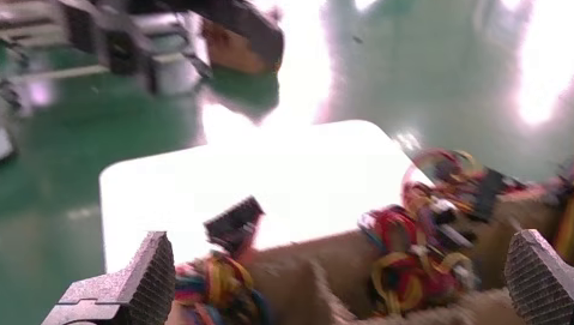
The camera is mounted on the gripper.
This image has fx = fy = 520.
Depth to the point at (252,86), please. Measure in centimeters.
272 centimeters
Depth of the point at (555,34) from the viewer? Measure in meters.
3.28 meters
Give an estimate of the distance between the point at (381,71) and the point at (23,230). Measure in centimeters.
191 centimeters
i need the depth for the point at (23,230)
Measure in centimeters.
179 centimeters
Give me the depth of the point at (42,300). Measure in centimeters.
153 centimeters
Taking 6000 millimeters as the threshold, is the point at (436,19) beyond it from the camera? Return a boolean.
false
